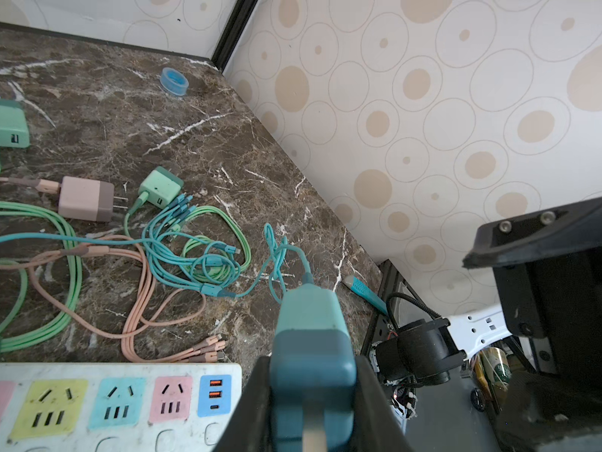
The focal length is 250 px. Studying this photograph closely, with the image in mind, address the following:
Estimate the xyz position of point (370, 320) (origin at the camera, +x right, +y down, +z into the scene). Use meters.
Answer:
(0.150, 0.189, 0.538)

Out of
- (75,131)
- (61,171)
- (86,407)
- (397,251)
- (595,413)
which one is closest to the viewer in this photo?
(595,413)

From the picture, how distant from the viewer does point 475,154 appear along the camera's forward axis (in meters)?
0.556

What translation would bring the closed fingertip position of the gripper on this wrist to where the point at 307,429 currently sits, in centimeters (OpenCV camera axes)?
(-0.1, 0.1, -2.5)

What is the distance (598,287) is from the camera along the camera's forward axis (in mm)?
131

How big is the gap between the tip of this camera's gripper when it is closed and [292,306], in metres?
0.023

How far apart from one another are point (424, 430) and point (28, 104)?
2.546 feet

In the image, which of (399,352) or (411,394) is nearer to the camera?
(399,352)

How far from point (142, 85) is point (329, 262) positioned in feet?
1.566

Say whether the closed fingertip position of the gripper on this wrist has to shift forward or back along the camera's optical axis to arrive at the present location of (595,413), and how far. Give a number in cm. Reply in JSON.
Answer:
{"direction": "forward", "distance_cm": 2.4}

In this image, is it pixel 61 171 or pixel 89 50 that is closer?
pixel 61 171

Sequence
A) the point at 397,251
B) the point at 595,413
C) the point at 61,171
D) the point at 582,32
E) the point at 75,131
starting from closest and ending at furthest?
the point at 595,413 < the point at 61,171 < the point at 75,131 < the point at 582,32 < the point at 397,251

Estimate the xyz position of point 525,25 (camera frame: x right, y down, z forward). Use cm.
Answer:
(41.4, -34.6, 44.9)

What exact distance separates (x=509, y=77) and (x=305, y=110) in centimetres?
44.9

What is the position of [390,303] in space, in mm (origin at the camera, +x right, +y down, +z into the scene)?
(223, 179, 618)

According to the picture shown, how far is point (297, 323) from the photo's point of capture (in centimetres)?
9.2

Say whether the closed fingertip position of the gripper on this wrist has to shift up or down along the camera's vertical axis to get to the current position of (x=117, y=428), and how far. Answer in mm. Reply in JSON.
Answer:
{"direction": "down", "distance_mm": 103}

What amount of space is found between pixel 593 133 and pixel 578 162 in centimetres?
5.1

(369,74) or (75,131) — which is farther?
(369,74)

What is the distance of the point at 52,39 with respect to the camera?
1.312 ft

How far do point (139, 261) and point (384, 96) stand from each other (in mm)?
584

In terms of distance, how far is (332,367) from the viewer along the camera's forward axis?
0.248 feet

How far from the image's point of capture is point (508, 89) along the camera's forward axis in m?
0.492

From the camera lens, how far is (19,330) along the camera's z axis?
0.227 m

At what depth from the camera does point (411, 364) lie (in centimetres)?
40.4

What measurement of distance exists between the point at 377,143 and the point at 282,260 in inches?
15.37

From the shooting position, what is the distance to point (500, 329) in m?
0.382
